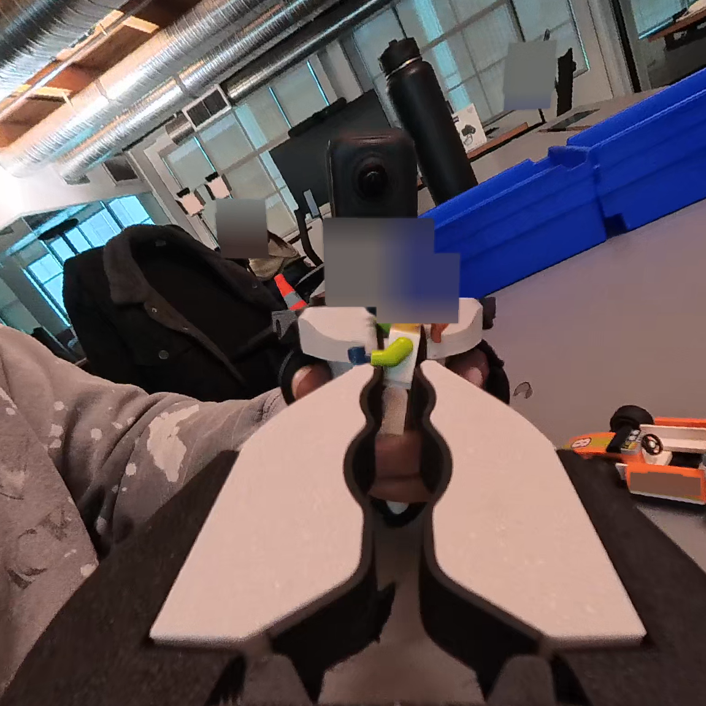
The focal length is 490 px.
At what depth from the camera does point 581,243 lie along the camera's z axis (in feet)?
1.865

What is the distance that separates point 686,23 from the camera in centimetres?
289.9

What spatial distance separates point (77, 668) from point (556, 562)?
6.4cm

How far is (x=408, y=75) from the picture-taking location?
2.933ft

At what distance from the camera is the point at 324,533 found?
0.250ft

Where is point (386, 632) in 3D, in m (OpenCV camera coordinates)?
(0.018, 0.138, 0.227)

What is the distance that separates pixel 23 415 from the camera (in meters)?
0.380

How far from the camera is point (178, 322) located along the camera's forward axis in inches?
42.75

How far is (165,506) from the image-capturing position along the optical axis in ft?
0.275

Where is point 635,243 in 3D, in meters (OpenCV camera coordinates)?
(0.306, -0.113, 0.516)

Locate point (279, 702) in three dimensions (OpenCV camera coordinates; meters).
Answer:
(-0.008, 0.040, 0.053)

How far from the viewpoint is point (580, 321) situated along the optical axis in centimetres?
41.5

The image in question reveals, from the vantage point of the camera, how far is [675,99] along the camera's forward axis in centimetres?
65.3
